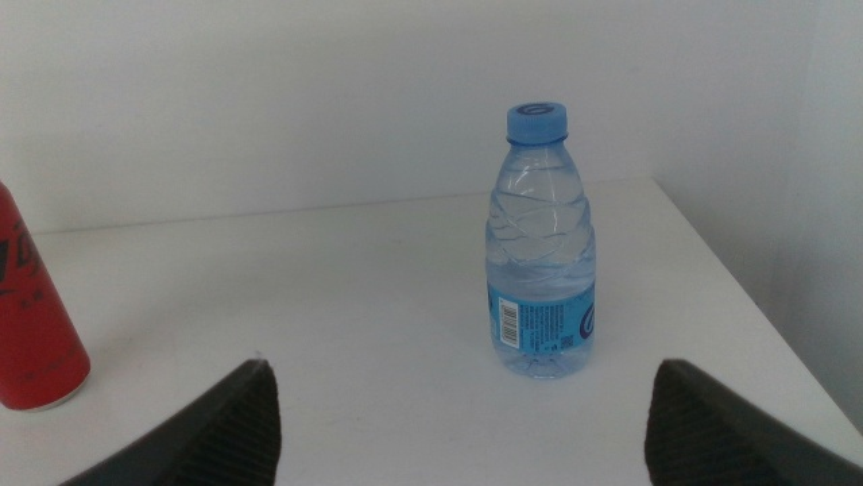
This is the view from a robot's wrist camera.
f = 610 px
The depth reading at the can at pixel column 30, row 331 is 38 cm.
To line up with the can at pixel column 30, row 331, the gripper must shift left.
